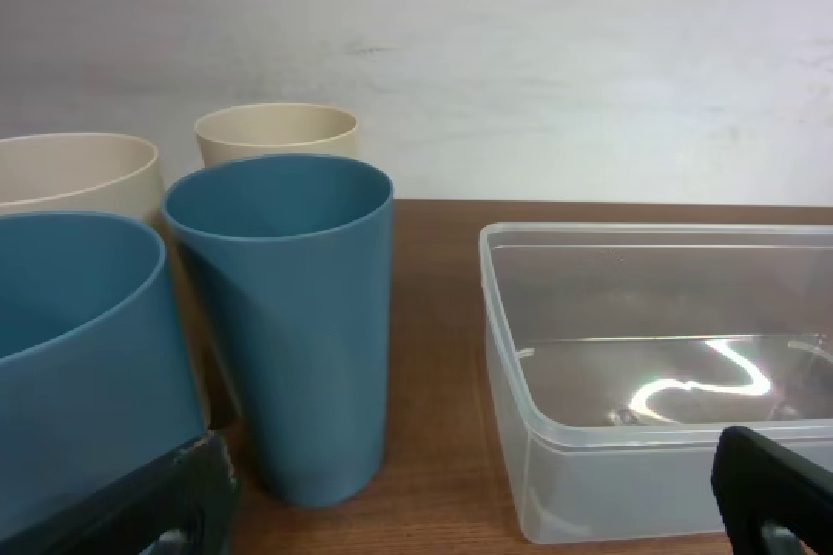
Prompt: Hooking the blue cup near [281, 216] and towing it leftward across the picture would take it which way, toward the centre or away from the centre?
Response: Away from the centre.

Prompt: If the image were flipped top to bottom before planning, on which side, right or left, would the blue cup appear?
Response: Left.

